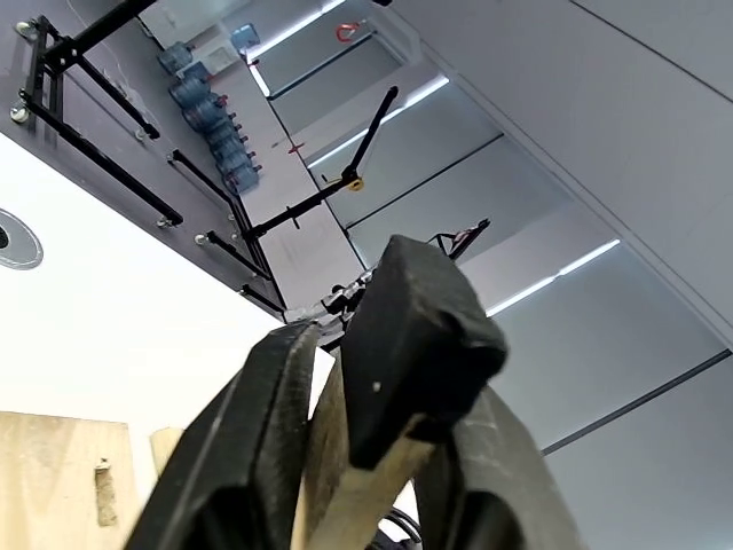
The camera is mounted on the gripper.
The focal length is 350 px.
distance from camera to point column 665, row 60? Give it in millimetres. 1605
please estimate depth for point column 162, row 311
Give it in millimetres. 409
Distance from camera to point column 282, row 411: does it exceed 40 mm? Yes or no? Yes.
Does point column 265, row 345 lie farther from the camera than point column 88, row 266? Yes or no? No.
